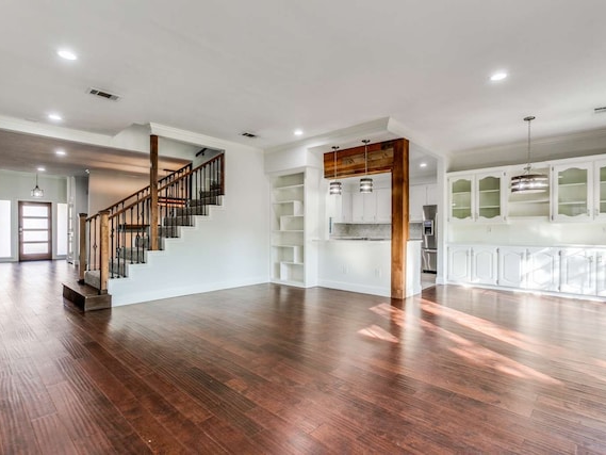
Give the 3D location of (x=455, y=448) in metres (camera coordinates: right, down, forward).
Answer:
(0.81, 1.17, 1.80)

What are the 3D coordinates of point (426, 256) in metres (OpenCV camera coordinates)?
(3.31, 0.77, 9.06)

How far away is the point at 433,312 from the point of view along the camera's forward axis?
186 inches

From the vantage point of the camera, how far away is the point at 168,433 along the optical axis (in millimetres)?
1890

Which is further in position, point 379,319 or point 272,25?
point 379,319

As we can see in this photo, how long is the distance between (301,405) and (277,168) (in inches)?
208

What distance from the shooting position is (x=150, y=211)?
5709 mm

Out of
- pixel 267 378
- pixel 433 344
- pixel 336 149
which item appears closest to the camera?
pixel 267 378

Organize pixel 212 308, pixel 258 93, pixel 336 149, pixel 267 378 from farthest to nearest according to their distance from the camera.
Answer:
pixel 336 149, pixel 212 308, pixel 258 93, pixel 267 378

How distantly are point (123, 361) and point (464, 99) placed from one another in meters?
4.75

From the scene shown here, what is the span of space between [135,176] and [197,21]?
25.5ft

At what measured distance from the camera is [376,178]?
9.50 m

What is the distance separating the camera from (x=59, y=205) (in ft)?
38.8

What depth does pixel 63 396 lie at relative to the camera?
7.42ft

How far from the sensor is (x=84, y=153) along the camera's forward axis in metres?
6.91

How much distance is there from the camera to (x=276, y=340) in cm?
349

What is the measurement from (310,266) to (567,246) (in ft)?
14.7

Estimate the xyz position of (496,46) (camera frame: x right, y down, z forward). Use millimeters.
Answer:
(1705, -1596, 2989)

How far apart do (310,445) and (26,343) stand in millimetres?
3189

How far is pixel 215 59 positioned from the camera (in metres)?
3.21

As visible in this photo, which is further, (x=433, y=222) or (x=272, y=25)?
(x=433, y=222)

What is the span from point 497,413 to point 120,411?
239cm
